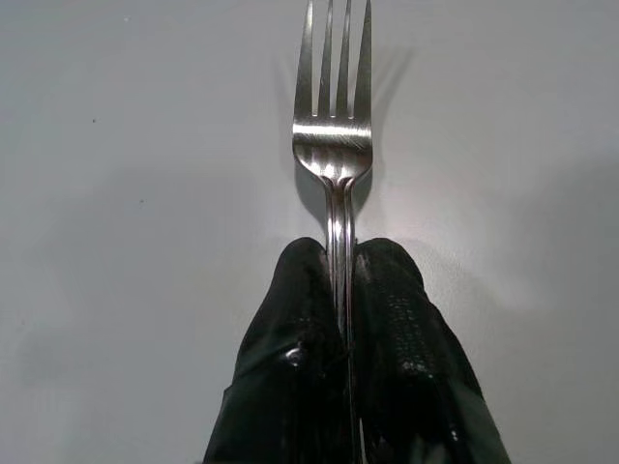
Give me the range from the camera to point (x=88, y=328).
0.115 meters
What is the Euclidean distance between the fork @ (x=333, y=145) and point (x=253, y=237)?
0.036 meters
Estimate the distance between the camera and point (x=63, y=309).
0.119 meters
